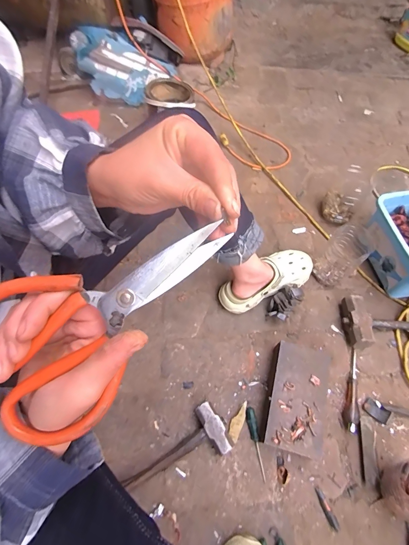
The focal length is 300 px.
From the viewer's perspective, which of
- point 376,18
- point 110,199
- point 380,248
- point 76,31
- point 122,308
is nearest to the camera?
point 122,308

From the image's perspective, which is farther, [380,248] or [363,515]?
[380,248]

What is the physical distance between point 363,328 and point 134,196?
708 millimetres

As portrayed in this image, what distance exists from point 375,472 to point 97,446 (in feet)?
2.087

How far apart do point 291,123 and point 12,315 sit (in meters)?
1.221

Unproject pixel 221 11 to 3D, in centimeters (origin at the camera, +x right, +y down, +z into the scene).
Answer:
(6.2, -97.6, 113.7)

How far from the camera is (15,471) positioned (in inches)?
8.46

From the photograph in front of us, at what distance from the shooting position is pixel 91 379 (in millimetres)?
194

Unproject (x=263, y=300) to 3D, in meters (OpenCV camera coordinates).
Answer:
(0.158, 0.076, 0.819)

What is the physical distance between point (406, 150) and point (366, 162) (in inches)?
7.90

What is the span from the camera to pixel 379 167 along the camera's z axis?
3.513 ft

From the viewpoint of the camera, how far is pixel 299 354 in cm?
71.7

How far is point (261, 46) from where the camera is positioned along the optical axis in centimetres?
142.9

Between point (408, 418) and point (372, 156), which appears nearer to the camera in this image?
point (408, 418)

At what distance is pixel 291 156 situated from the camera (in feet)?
3.571

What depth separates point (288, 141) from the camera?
111.6 cm

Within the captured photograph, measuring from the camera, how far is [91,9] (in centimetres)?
108.2

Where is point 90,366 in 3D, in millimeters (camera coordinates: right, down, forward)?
(-73, 60, 195)

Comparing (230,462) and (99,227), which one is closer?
(99,227)

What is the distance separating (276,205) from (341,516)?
2.603 feet

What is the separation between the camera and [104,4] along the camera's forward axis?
1.069 meters

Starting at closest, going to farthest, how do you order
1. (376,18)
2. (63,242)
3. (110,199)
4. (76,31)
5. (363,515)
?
(110,199)
(63,242)
(363,515)
(76,31)
(376,18)

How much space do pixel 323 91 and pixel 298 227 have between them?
30.29 inches
